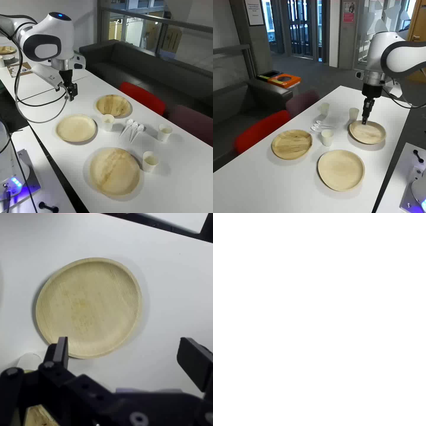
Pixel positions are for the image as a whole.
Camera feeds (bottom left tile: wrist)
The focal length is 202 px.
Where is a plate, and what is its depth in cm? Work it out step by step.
Position in the image: (90, 307)
Opposite edges: (42, 336), (136, 279)
Apparent size = sqrt((136 - 42)^2 + (336 - 279)^2) = 110 px
Real size ≈ 25.7 cm
Distance = focal length * real size / apparent size = 202 * 25.7 / 110 = 47.2 cm
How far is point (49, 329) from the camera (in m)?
0.486
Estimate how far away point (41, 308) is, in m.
0.459
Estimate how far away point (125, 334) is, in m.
0.516
